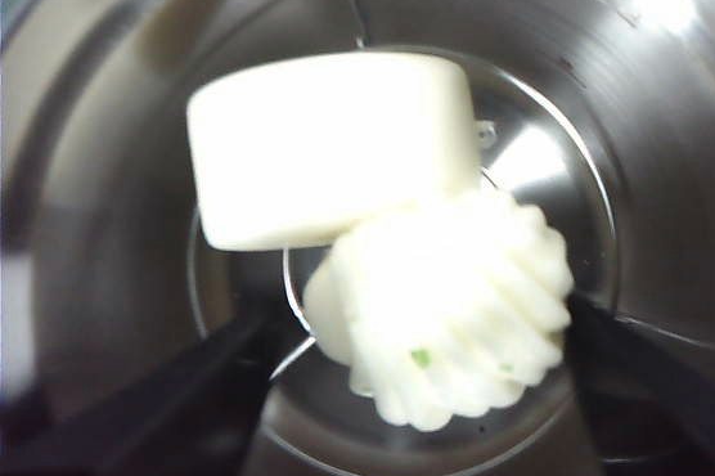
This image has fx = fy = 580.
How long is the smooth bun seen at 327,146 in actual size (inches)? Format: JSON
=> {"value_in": 2.2}
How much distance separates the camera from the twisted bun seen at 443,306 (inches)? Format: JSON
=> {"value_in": 3.8}
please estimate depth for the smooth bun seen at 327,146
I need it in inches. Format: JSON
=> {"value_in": 4.2}
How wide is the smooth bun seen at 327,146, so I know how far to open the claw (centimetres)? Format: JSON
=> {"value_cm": 3.2}
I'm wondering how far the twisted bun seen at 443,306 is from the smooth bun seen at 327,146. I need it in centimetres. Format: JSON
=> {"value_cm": 3.5}
